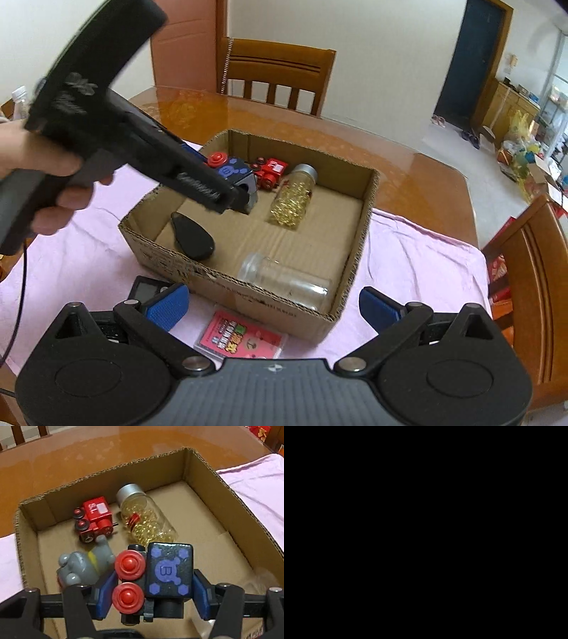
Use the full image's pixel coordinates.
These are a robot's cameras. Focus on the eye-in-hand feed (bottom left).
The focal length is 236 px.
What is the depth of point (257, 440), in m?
0.480
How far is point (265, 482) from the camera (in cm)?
38.5
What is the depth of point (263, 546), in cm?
23.9
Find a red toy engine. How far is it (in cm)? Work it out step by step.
Location: (94, 519)
Edges: (74, 527), (111, 513)
Apparent size = √((111 - 74)² + (527 - 513)²) = 40 px
Real size ≈ 4.9 cm
Distance from the camera = focal length × real size / apparent size = 236 × 4.9 / 40 = 28.9 cm
